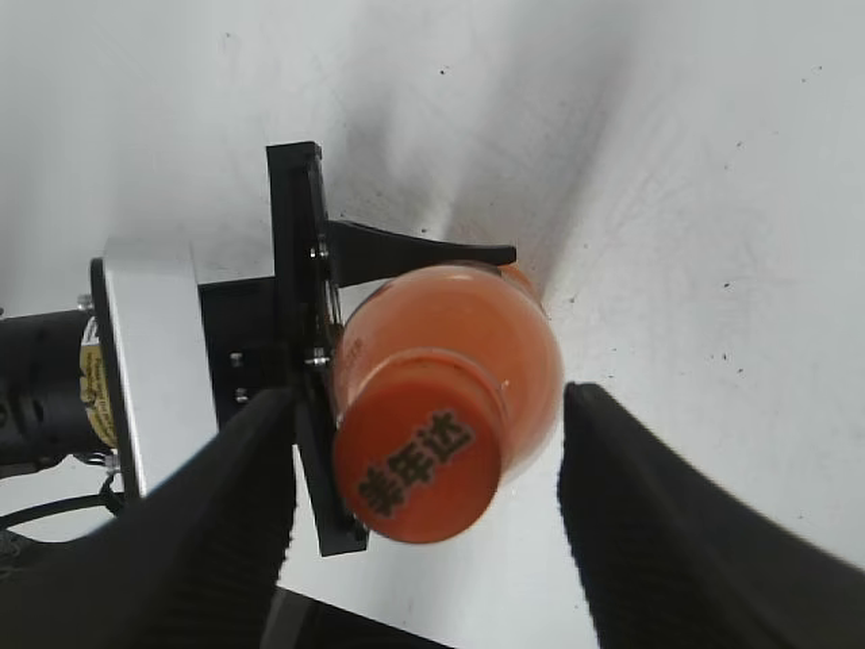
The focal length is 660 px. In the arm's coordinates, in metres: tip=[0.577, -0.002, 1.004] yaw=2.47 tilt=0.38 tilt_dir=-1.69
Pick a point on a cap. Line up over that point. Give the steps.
Cap: at (419, 438)
Where the gripper would land: (429, 439)
Offset right in the picture ≈ 0.000 m
Offset up in the picture ≈ 0.004 m
Picture right, in the arm's axes = (cos(yaw), sin(yaw)) = (cos(2.47), sin(2.47)) = (-0.783, 0.622)
Picture up, in the arm's axes = (-sin(yaw), cos(yaw)) = (-0.622, -0.783)
Move = offset right × picture right + offset up × picture up = 0.000 × (-0.783, 0.622) + 0.004 × (-0.622, -0.783) = (-0.002, -0.003) m
Target = tip + move = (0.577, -0.002) + (-0.002, -0.003) = (0.575, -0.005) m
Length of the move = √((-0.002)² + (-0.003)²) = 0.004 m
Lined up before the move (within 0.02 m)? 0.004 < 0.02, so yes
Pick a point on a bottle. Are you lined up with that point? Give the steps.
Bottle: at (449, 364)
Where the gripper would land: (429, 439)
Offset right in the picture ≈ 0.003 m
Offset up in the picture ≈ 0.014 m
Picture right, in the arm's axes = (cos(yaw), sin(yaw)) = (cos(2.47), sin(2.47)) = (-0.783, 0.622)
Picture up, in the arm's axes = (-sin(yaw), cos(yaw)) = (-0.622, -0.783)
Move = offset right × picture right + offset up × picture up = 0.003 × (-0.783, 0.622) + 0.014 × (-0.622, -0.783) = (-0.011, -0.009) m
Target = tip + move = (0.577, -0.002) + (-0.011, -0.009) = (0.566, -0.011) m
Length of the move = √((-0.011)² + (-0.009)²) = 0.014 m
Lined up (within 0.02 m)? 0.014 < 0.02, so yes
